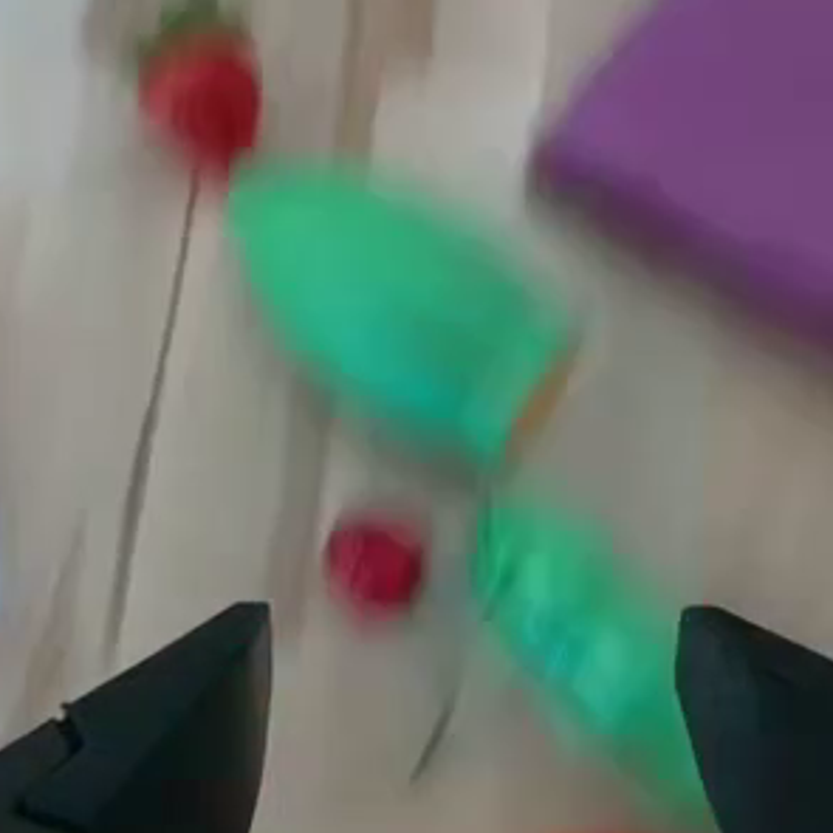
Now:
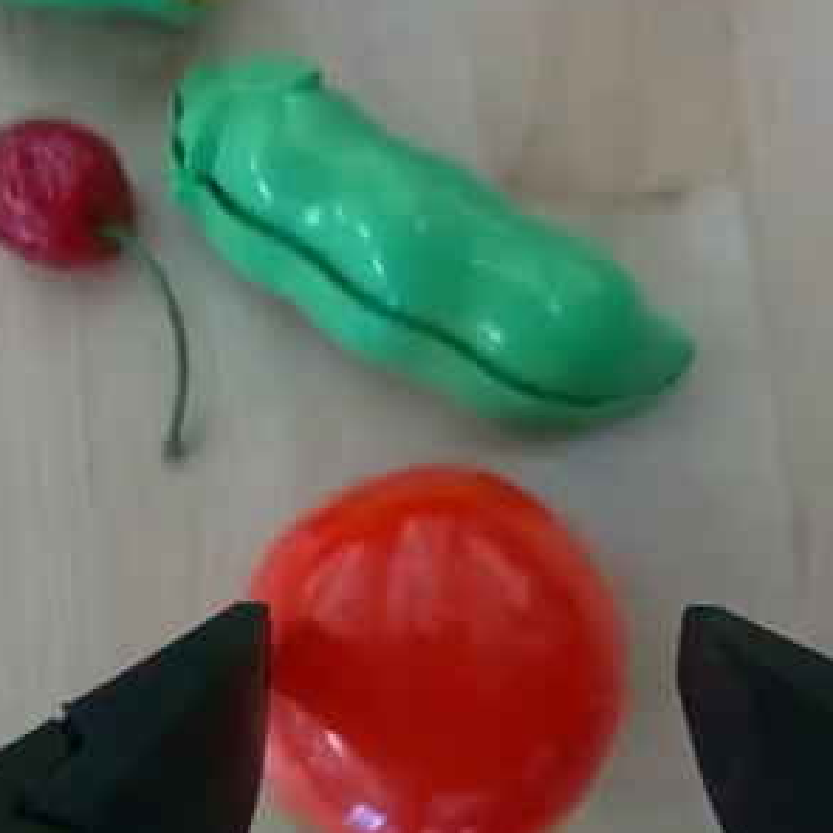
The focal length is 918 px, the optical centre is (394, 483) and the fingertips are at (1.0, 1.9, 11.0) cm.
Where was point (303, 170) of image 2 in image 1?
[559, 633]
